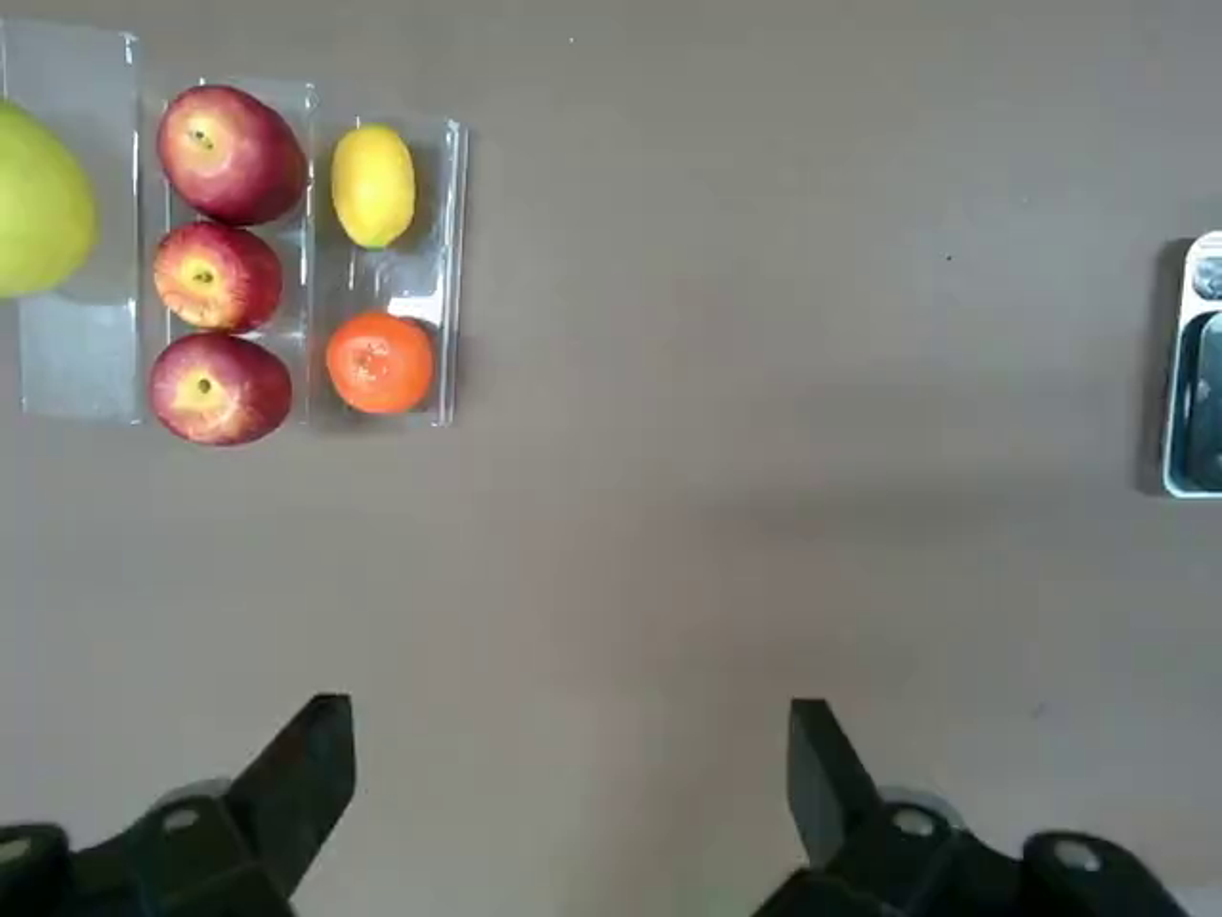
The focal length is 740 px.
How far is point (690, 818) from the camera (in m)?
0.66
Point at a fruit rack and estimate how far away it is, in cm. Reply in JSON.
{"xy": [442, 268], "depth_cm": 58.2}
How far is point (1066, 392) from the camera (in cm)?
59.3
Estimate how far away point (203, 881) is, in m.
0.08
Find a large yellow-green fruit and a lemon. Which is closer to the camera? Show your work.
Large yellow-green fruit: at (39, 201), depth ≈ 38.9 cm
Lemon: at (373, 186), depth ≈ 50.7 cm
Comparison: 38.9 < 50.7
Closer: large yellow-green fruit
